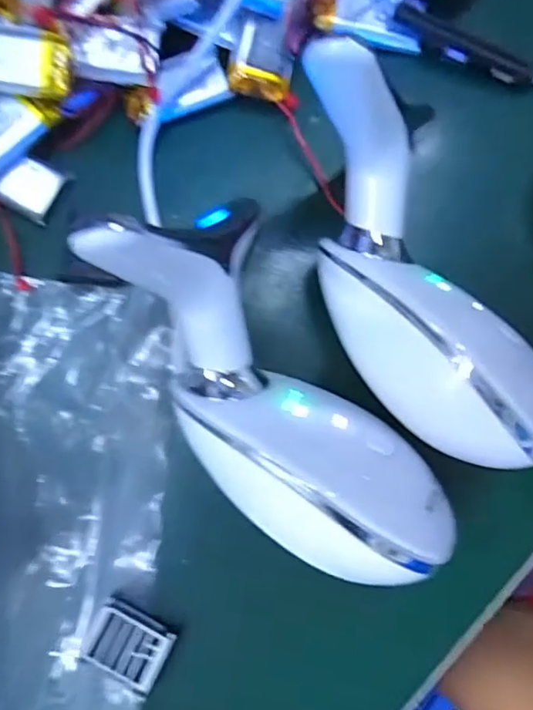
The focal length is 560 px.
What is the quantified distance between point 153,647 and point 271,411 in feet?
0.26

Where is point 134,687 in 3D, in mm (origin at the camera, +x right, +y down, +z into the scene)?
(-37, 93, 162)

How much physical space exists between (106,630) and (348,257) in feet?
0.42

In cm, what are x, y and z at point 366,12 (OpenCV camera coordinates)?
(3.7, -12.5, 19.9)

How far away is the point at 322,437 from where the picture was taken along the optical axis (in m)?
0.15

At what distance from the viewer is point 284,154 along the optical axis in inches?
8.13

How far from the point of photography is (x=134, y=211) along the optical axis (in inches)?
7.59

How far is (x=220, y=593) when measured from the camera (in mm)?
179

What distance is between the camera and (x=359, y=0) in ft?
0.65

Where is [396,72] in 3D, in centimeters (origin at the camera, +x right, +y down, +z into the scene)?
(4.9, -10.6, 20.4)

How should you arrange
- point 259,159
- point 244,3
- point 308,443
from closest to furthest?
1. point 308,443
2. point 244,3
3. point 259,159

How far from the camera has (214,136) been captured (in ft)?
0.67

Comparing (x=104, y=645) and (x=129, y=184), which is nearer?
(x=104, y=645)

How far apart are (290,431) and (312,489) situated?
0.055 ft

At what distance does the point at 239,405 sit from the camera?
0.15 m

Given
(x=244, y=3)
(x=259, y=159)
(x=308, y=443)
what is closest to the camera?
(x=308, y=443)

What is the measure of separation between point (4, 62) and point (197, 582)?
0.17m

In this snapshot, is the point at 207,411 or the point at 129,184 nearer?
the point at 207,411

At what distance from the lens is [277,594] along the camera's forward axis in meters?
0.18

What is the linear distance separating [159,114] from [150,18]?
3.1cm

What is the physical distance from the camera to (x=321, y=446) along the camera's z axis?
0.479ft

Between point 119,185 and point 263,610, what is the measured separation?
0.15 m

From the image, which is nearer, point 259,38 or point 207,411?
point 207,411
